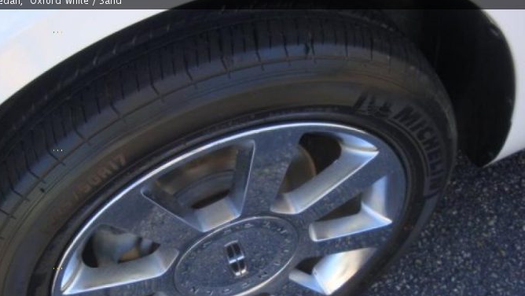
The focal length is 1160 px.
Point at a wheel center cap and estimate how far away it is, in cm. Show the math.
Location: (235, 257)
Edges: (175, 284), (295, 231)
Size in pixels = √((295 − 175)² + (284 − 231)²) = 131 px
Actual size ≈ 16.9 cm
Depth = focal length × actual size ÷ size in pixels = 1160 × 16.9 ÷ 131 = 149.6 cm
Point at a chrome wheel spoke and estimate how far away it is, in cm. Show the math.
Location: (337, 183)
Edges: (279, 212), (394, 155)
Size in pixels = √((394 − 279)² + (212 − 155)²) = 128 px
Actual size ≈ 16.2 cm
Depth = focal length × actual size ÷ size in pixels = 1160 × 16.2 ÷ 128 = 146.8 cm
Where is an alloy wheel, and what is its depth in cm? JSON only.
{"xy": [227, 242], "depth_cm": 146.9}
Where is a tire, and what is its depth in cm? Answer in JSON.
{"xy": [164, 128], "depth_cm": 129.1}
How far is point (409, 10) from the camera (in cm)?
149.8
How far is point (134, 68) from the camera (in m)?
1.279
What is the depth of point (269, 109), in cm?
131.9
